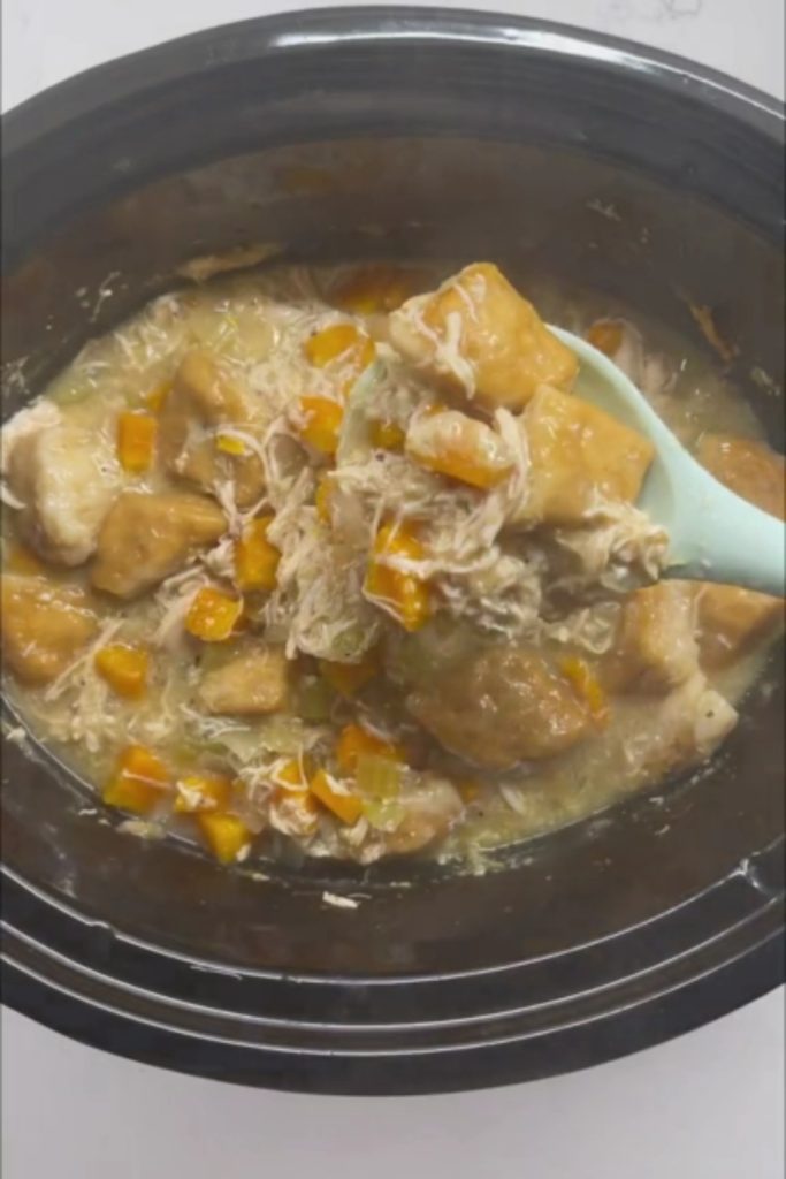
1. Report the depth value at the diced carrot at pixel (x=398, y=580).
18.1 inches
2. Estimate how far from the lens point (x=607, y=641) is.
20.7 inches
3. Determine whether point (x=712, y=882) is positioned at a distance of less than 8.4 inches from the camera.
no
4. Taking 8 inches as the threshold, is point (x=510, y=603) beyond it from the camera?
yes
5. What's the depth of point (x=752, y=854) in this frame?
19.4 inches
